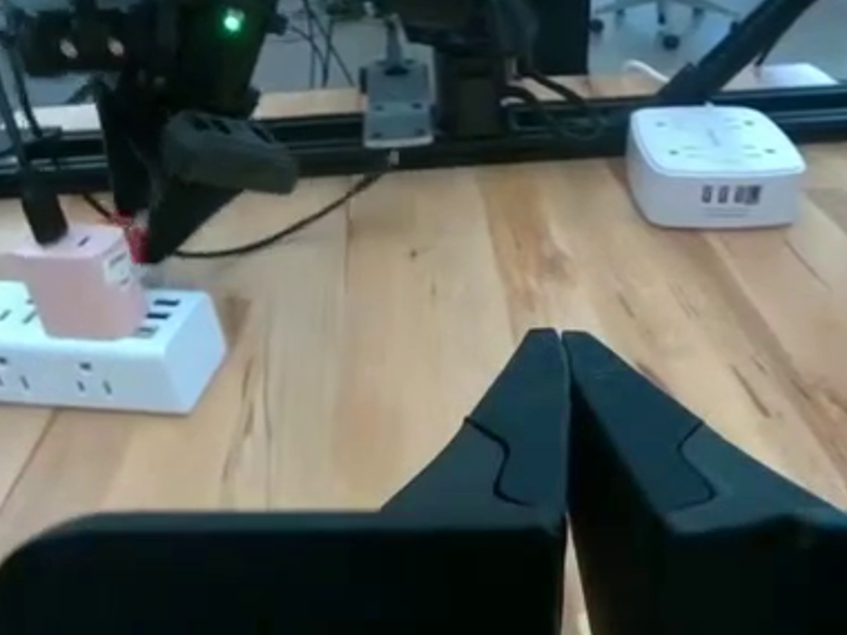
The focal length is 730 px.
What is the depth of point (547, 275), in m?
0.422
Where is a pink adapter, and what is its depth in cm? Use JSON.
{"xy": [85, 281], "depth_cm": 29.5}
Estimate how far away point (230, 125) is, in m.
0.328
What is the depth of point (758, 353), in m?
0.361
